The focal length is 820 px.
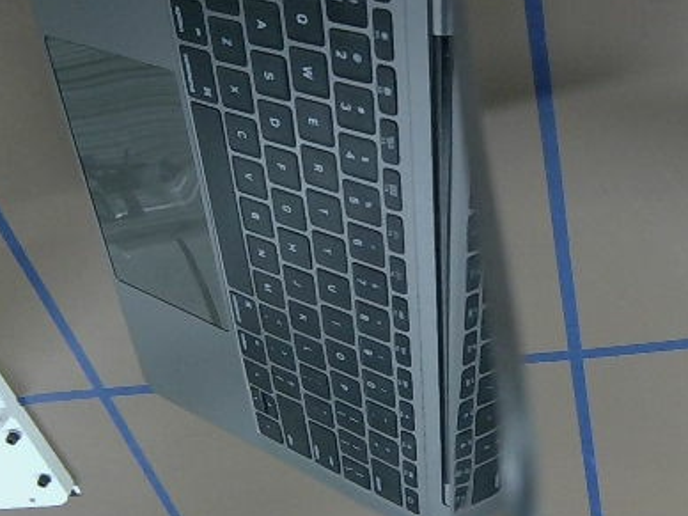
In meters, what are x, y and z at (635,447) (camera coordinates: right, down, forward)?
(0.239, 0.156, 0.665)

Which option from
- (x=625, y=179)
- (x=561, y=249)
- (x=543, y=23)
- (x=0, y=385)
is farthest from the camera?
(x=0, y=385)

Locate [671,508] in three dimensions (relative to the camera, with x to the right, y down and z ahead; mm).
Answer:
(285, 218, 704)

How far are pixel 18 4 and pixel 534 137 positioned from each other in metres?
0.329

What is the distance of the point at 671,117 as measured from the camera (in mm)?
486

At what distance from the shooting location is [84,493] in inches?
32.38

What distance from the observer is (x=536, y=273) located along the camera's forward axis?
1.882 ft

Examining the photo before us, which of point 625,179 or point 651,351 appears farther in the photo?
point 651,351

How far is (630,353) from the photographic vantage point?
605 millimetres

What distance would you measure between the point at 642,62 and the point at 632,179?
0.081 metres

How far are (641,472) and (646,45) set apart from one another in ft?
1.261

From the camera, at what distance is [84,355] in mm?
701

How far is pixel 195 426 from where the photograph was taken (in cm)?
73.6

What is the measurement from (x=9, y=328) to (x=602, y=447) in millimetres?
494

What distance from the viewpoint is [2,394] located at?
728 mm

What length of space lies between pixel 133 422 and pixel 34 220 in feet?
0.707

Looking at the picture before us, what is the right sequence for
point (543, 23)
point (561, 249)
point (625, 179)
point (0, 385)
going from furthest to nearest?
point (0, 385) > point (561, 249) > point (625, 179) > point (543, 23)

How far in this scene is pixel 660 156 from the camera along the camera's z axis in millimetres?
502

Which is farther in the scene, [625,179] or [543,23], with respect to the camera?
[625,179]

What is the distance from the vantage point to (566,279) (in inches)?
22.54

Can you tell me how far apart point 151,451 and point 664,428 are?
17.56 inches

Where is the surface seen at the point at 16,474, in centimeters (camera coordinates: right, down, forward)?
(-30.2, 20.0, 79.8)

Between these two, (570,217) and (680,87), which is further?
(570,217)
